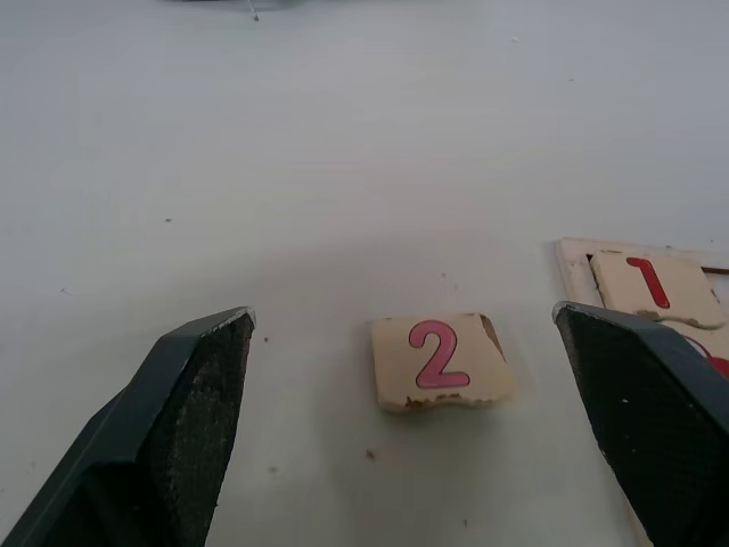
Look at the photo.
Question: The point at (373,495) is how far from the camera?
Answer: roughly 3.9 inches

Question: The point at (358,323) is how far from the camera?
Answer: roughly 5.2 inches

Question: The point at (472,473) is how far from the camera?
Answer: roughly 4.1 inches

